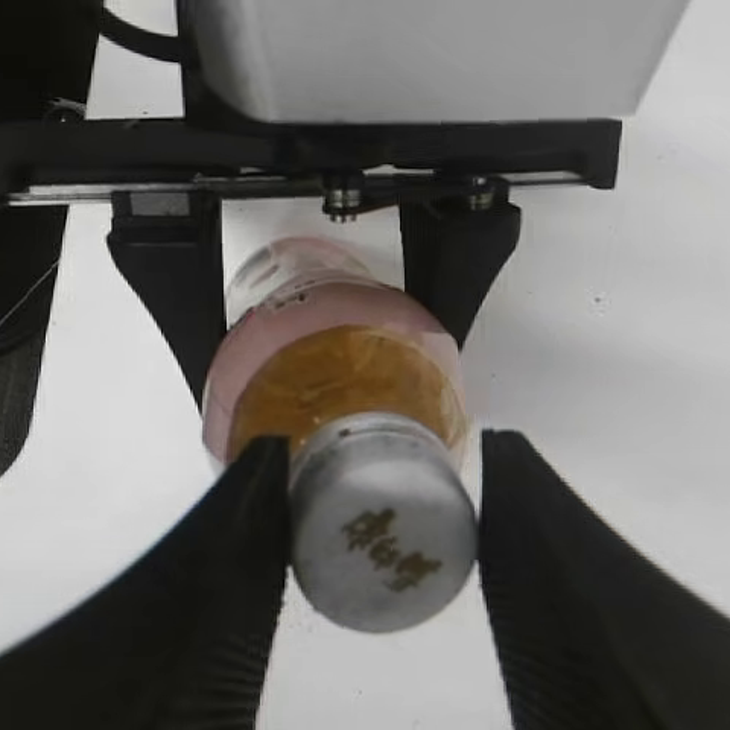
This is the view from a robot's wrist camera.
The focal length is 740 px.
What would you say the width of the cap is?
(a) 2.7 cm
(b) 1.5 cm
(a)
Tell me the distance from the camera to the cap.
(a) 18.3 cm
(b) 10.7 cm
(b)
